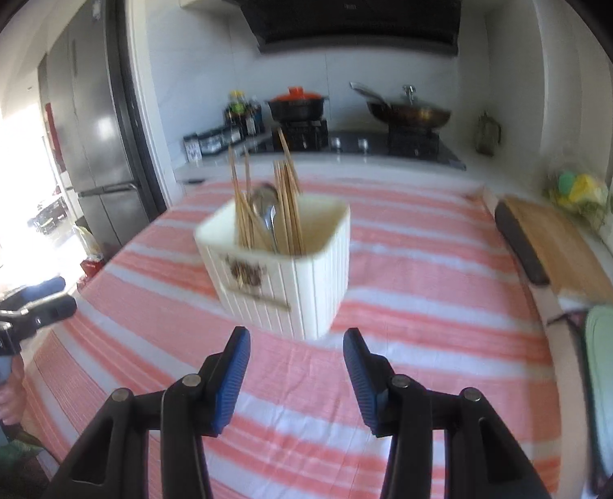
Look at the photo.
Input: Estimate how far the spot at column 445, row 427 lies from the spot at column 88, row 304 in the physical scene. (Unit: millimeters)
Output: That's roughly 571mm.
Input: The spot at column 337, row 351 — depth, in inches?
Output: I'd estimate 10.8in.
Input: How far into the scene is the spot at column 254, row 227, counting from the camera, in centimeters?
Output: Somewhere near 33.7cm.
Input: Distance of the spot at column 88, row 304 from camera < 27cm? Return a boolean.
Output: False
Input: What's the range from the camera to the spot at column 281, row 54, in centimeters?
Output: It's roughly 95.2cm from the lens.
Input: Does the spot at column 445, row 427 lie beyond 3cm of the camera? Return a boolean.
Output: True
